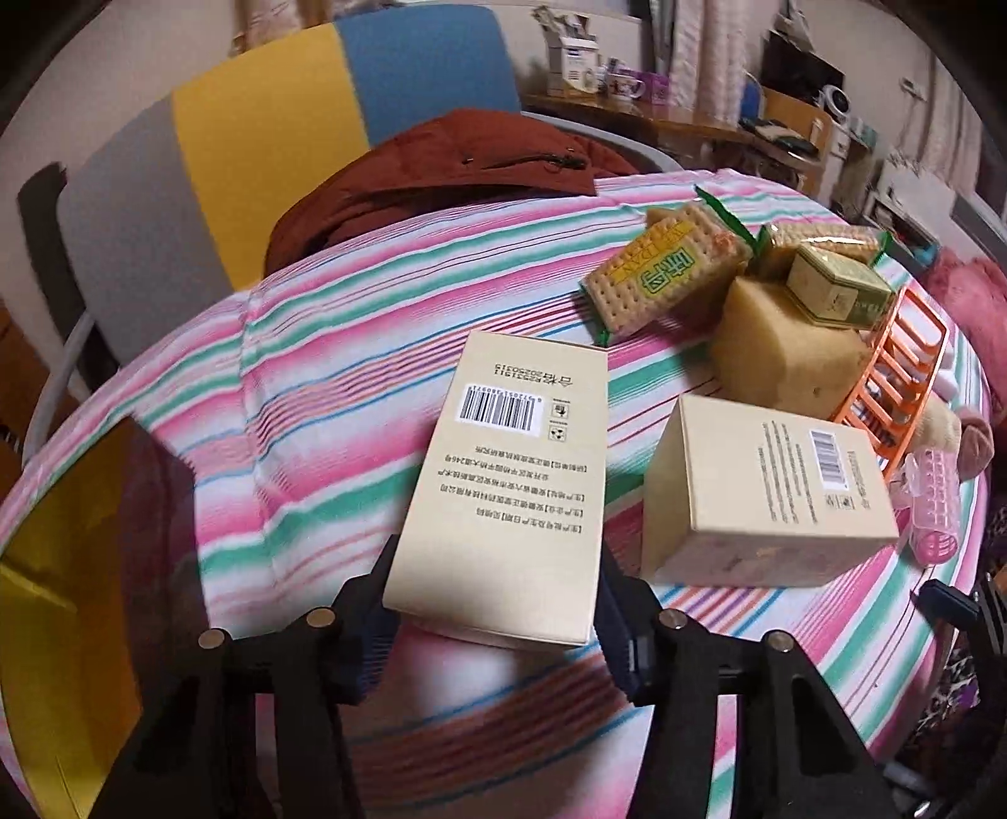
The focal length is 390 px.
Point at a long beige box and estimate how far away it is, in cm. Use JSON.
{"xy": [510, 479], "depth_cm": 9.7}
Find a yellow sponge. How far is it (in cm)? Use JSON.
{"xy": [781, 353], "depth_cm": 12.7}
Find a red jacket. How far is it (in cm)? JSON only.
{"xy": [441, 171], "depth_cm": 31.4}
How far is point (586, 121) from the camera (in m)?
0.76
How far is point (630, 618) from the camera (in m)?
0.08
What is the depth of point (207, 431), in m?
0.19
